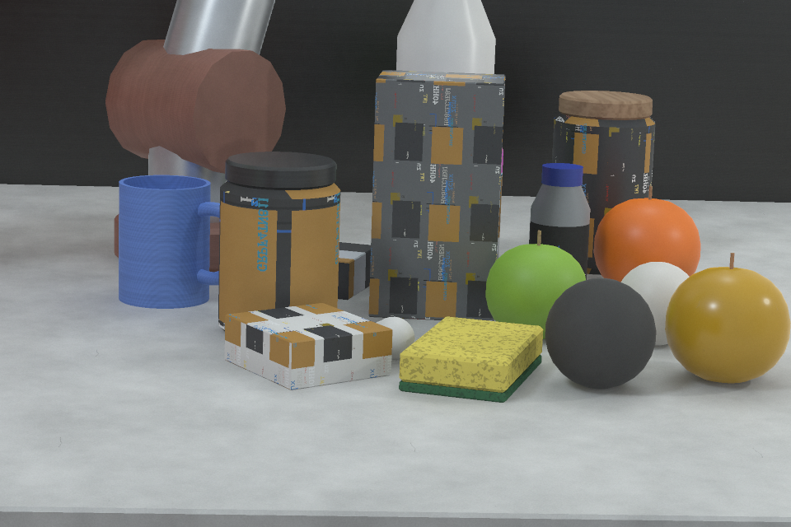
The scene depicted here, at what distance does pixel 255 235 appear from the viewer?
3.999 feet

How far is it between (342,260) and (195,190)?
125 millimetres

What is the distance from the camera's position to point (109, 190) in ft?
5.915

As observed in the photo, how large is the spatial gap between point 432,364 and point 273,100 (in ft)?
1.345

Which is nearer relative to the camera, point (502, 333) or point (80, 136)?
point (502, 333)

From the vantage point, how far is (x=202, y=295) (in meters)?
1.345

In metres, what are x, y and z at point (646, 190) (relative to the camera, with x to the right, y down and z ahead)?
(0.200, -0.058, 1.491)

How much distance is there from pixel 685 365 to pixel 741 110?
2.369 ft

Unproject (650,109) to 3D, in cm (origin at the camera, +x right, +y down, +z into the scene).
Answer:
(20.3, -12.3, 148.5)

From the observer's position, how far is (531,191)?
184.8cm

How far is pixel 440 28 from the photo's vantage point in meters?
1.406

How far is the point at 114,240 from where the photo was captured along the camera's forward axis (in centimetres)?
148.6

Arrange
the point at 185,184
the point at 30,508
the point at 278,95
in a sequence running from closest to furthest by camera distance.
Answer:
the point at 30,508
the point at 185,184
the point at 278,95

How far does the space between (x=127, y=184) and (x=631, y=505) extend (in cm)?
54.6

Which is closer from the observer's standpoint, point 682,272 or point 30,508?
point 30,508

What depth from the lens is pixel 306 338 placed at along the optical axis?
1.132 metres

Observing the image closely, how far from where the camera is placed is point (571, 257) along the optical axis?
1.266 metres
